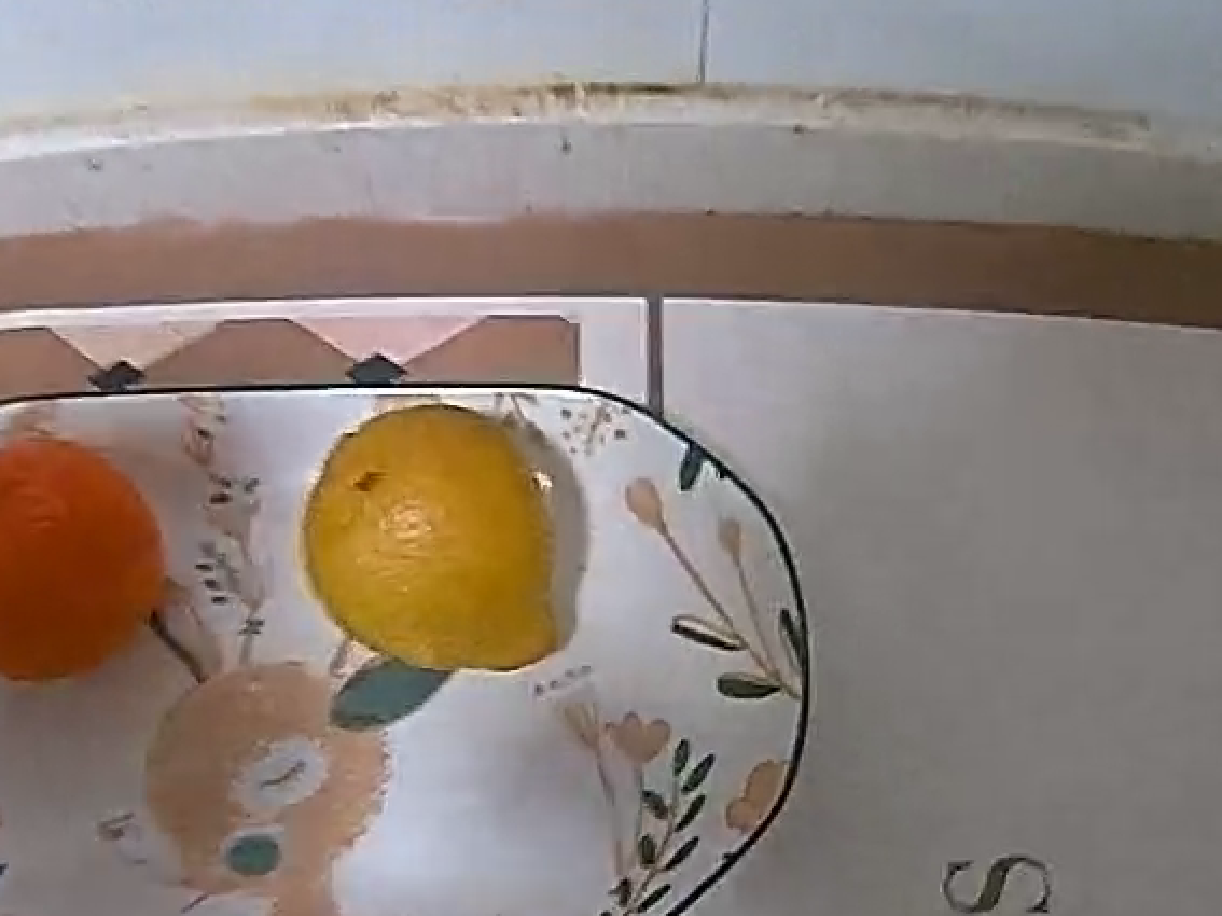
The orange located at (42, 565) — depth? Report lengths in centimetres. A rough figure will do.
32 centimetres

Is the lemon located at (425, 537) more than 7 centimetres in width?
nope

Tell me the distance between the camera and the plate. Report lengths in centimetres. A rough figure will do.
34 centimetres

